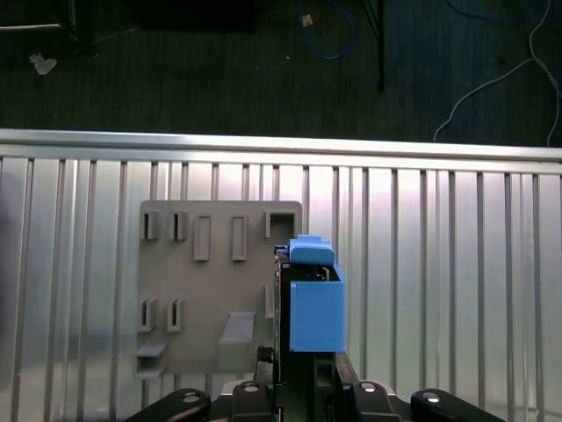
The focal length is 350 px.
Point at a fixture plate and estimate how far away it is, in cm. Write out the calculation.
Pixel: (220, 280)
Opposite edges: (215, 373), (221, 201)
Apparent size = sqrt((221 - 215)^2 + (373 - 201)^2) = 172 px
Real size ≈ 21.7 cm
Distance from the camera = focal length * real size / apparent size = 350 * 21.7 / 172 = 44.2 cm
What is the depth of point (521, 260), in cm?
46.7
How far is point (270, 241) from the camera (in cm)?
44.3
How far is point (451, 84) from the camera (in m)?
1.320
